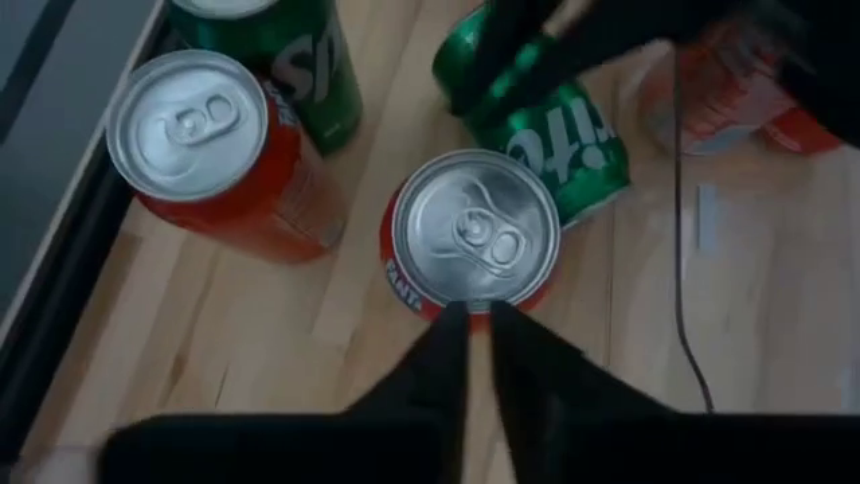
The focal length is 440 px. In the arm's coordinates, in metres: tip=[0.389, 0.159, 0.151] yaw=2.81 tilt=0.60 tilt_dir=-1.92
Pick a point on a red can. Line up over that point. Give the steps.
Red can: at (473, 242)
Where the gripper would land: (450, 343)
Offset right in the picture ≈ 0.004 m
Offset up in the picture ≈ 0.027 m
Picture right, in the arm's axes = (cos(yaw), sin(yaw)) = (cos(2.81), sin(2.81)) = (-0.946, 0.326)
Picture up, in the arm's axes = (-sin(yaw), cos(yaw)) = (-0.326, -0.946)
Move = offset right * picture right + offset up * picture up = 0.004 * (-0.946, 0.326) + 0.027 * (-0.326, -0.946) = (-0.013, -0.024) m
New position = tip + move = (0.389, 0.159) + (-0.013, -0.024) = (0.376, 0.135) m
Distance to move = sqrt((-0.013)^2 + (-0.024)^2) = 0.027 m
Lined up already (within 0.02 m)? 0.027 >= 0.02, so no
